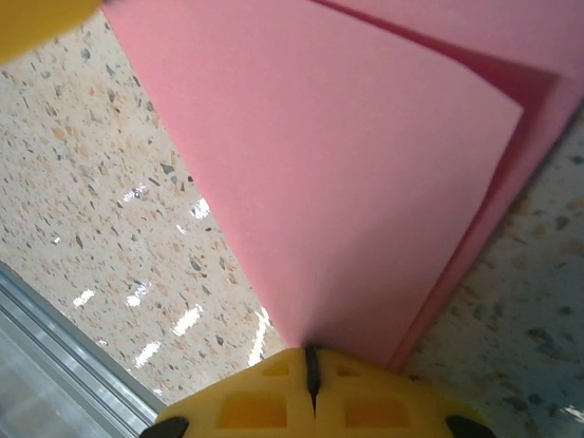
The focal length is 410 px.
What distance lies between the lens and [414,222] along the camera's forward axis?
61 millimetres

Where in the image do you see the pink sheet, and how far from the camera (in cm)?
(331,183), 6.7 cm

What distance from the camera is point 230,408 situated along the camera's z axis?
6.9 centimetres

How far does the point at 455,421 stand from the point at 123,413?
193 mm

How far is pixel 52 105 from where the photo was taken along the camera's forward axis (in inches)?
4.28

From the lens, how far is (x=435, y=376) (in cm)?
7.4

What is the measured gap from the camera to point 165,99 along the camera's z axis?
0.269ft

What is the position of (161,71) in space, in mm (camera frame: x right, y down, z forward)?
(-25, -28, 79)

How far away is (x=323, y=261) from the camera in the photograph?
0.08m

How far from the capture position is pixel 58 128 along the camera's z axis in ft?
0.37

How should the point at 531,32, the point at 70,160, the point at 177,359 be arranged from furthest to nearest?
1. the point at 177,359
2. the point at 70,160
3. the point at 531,32

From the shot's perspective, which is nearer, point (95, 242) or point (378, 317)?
point (378, 317)

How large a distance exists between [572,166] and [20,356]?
1.062 feet

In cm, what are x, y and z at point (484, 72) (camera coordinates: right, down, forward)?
(2.2, -1.7, 4.7)

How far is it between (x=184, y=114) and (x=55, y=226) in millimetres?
92

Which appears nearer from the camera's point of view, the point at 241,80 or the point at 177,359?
the point at 241,80

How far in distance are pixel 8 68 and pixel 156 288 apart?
71 millimetres

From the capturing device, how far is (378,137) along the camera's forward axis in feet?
0.19
